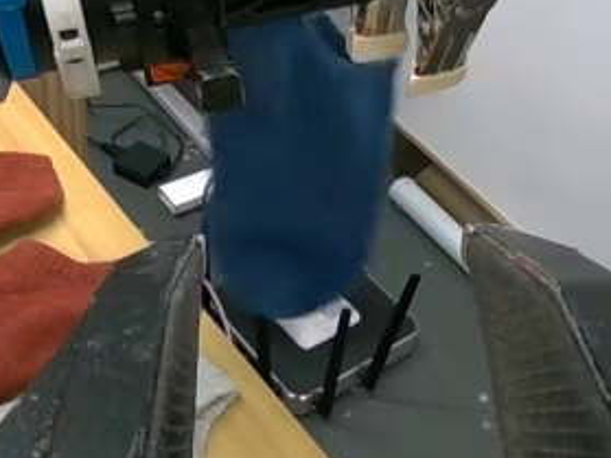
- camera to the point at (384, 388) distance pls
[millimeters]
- about 1200mm
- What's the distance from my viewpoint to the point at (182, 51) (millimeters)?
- about 249mm
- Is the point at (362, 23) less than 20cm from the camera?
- no
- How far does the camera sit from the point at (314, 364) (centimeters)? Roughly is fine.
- about 117cm
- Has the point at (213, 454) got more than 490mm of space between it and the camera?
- no
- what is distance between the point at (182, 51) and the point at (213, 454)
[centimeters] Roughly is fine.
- about 20cm
